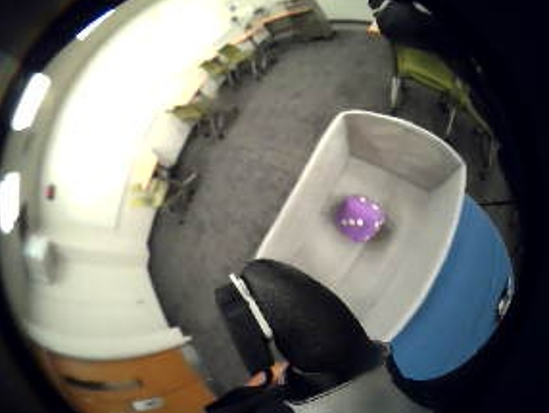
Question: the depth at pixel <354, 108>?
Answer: around 1.08 meters

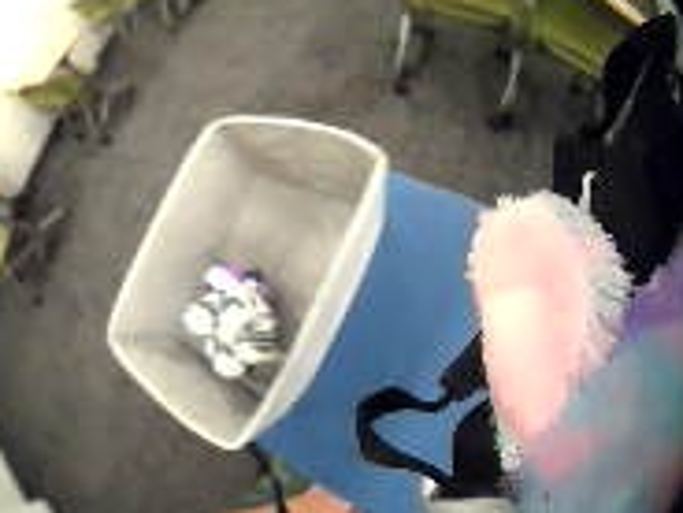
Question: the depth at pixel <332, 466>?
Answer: around 0.40 meters

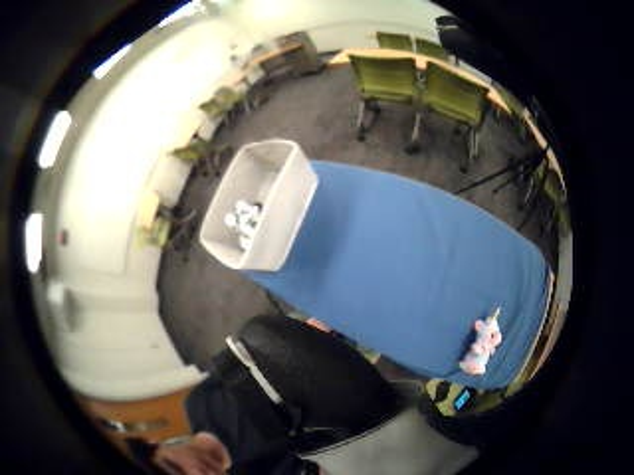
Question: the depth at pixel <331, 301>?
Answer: around 0.38 meters

